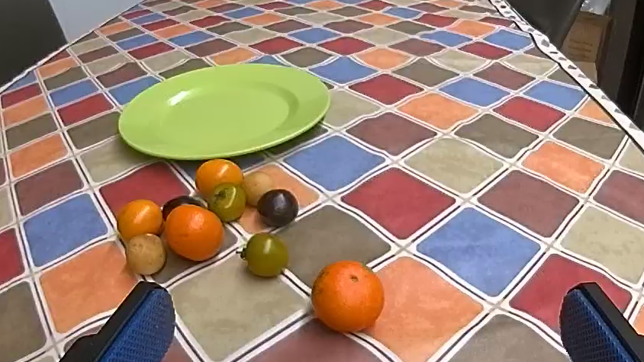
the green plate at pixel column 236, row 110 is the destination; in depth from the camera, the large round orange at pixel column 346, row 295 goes farther
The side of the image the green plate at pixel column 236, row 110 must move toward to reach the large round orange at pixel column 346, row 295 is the right.
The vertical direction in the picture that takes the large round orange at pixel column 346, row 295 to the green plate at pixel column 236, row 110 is up.
